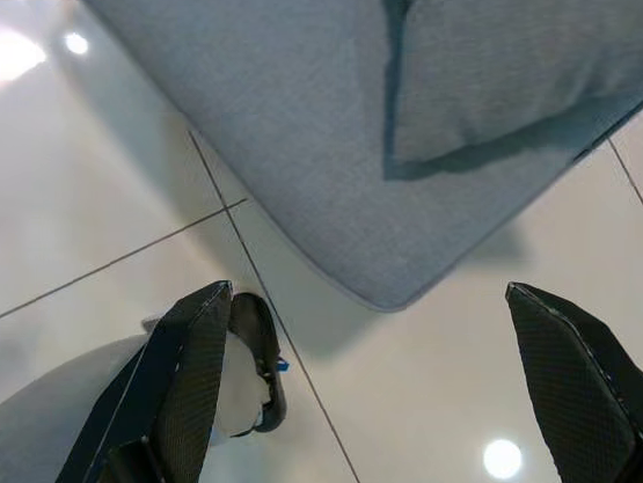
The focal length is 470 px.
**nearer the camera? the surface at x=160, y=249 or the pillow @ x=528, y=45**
the pillow @ x=528, y=45

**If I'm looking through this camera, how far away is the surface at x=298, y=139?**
293 mm

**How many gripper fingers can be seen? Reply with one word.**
Two

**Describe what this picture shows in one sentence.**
A gripper's dark fingers are held above a shiny pale tiled floor, with a grey-blue cushioned seat and a pillow at the top and part of a person's leg and dark shoe at the lower left.

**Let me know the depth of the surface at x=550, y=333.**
93 mm

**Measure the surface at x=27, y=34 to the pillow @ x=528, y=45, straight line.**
725 mm

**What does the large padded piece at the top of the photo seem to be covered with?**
It seems to be covered in woven fabric.

